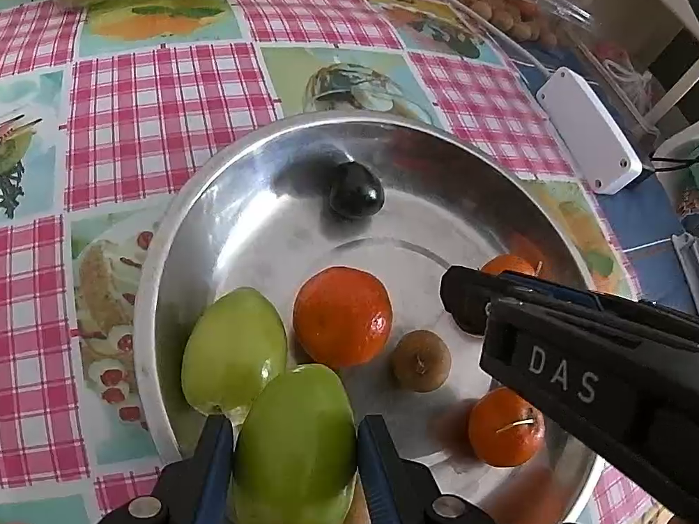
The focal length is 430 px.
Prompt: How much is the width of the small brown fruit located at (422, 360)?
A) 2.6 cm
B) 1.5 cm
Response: A

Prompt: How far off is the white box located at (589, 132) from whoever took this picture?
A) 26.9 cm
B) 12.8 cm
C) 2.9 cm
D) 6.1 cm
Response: A

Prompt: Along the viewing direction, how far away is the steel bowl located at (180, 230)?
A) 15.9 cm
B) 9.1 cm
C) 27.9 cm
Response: A

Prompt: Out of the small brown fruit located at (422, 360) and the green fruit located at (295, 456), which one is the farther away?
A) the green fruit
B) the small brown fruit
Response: B

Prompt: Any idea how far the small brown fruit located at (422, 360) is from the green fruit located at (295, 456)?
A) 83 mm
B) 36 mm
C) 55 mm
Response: A

